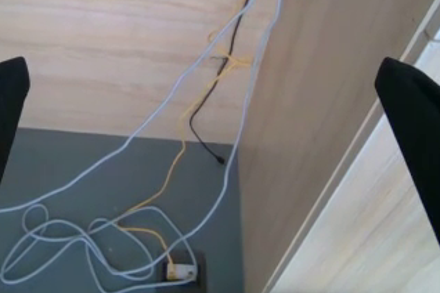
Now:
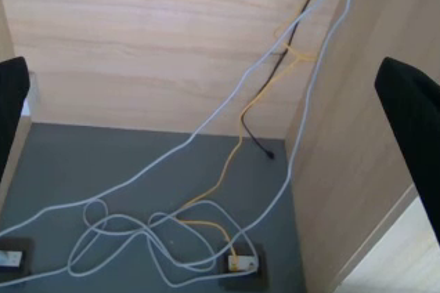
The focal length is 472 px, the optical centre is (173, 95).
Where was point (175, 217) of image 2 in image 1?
[116, 223]
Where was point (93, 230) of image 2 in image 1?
[31, 235]
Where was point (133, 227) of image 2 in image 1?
[72, 233]
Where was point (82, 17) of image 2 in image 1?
[18, 18]
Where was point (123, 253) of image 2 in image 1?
[59, 260]
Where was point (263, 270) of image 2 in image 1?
[202, 279]
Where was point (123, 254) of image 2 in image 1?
[59, 262]
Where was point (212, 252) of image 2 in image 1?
[151, 260]
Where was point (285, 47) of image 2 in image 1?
[227, 51]
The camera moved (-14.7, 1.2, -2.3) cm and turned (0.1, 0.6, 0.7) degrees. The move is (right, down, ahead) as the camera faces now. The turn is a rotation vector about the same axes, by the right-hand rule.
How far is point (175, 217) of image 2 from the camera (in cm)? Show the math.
Same point in image 1: (116, 223)
Lens distortion: small
Corrected for the turn = (116, 223) rotated by (-0.1, -0.6, -0.7) degrees = (113, 225)
Disparity in x = 113 − 175 = -62 px
Pixels from centre = 113 − 173 = -60 px
Depth = (focal length × move right − pixels from centre × move ahead) ÷ disparity = (472 × (-14.7) − (-60) × (-2.3)) ÷ (-62) = (-6938.4 − 138) ÷ (-62) = -7076.4 ÷ (-62) = 114.1 cm
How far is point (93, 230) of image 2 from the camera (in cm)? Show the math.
Same point in image 1: (31, 235)
Lens distortion: small
Corrected for the turn = (31, 235) rotated by (-0.1, -0.6, -0.7) degrees = (27, 238)
Disparity in x = 27 − 93 = -66 px
Pixels from centre = 27 − 173 = -146 px
Depth = (focal length × move right − pixels from centre × move ahead) ÷ disparity = (472 × (-14.7) − (-146) × (-2.3)) ÷ (-66) = (-6938.4 − 335.8) ÷ (-66) = -7274.2 ÷ (-66) = 110.2 cm
